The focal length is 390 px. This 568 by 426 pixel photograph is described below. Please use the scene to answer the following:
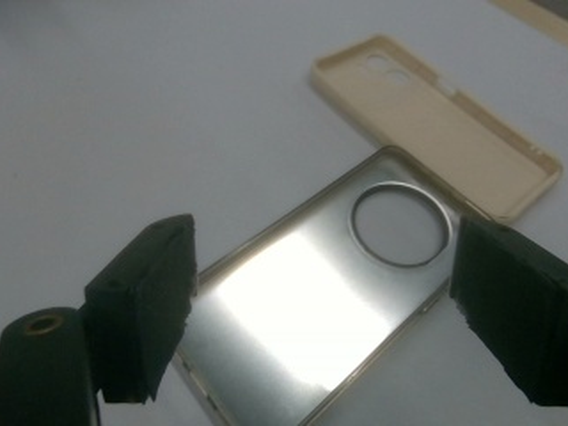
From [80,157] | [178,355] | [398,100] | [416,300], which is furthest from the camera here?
[398,100]

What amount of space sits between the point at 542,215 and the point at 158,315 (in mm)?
232

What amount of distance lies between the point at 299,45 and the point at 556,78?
20.9cm

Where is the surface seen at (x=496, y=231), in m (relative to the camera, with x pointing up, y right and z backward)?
(-0.004, 0.048, -0.086)

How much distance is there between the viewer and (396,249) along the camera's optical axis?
0.670 ft

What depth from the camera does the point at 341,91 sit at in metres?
0.272

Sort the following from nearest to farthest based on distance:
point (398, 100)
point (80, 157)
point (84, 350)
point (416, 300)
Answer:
point (84, 350)
point (416, 300)
point (80, 157)
point (398, 100)

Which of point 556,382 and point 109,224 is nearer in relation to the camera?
point 556,382

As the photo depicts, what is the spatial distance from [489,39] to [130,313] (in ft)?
1.223

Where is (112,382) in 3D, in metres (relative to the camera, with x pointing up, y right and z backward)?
(-0.030, -0.030, -0.068)

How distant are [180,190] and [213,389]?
105 millimetres

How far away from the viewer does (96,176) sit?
0.215 m

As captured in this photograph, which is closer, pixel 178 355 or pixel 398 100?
pixel 178 355

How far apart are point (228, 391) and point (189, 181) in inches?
4.43

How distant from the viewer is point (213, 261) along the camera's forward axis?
19.2 centimetres

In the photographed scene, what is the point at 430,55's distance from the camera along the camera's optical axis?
307mm

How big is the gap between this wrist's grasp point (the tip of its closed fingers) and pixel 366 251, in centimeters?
9.5

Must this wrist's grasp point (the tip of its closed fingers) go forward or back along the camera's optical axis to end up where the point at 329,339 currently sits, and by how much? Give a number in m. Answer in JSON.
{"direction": "forward", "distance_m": 0.061}

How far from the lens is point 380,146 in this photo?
0.808 ft

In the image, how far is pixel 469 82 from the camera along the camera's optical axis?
0.959 feet

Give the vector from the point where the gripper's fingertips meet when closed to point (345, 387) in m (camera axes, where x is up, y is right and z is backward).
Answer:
(-0.068, 0.016, -0.051)

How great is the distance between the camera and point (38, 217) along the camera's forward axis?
0.198 m

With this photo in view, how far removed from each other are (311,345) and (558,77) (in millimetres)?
301

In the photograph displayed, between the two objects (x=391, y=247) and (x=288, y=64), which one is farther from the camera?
(x=288, y=64)

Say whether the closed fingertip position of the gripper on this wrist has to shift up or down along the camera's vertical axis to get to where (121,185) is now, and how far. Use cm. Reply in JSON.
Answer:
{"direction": "up", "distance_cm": 2.2}

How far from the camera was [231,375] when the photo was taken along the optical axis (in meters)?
0.163

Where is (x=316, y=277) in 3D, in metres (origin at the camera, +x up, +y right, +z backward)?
(-0.032, 0.016, -0.190)
